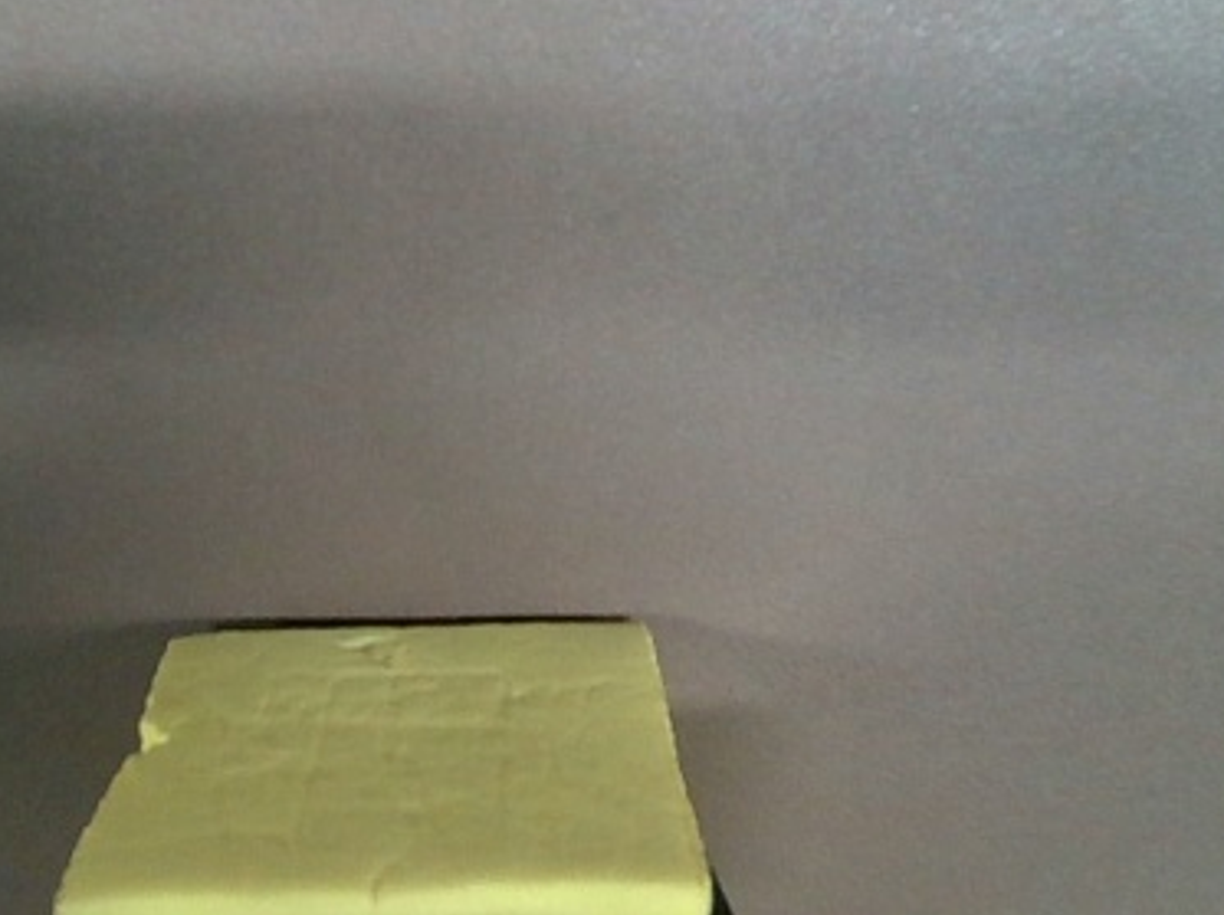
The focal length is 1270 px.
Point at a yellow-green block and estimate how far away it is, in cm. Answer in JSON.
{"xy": [388, 900], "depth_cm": 11.5}
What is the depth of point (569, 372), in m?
0.16
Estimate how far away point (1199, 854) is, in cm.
17.8
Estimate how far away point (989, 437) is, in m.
0.16
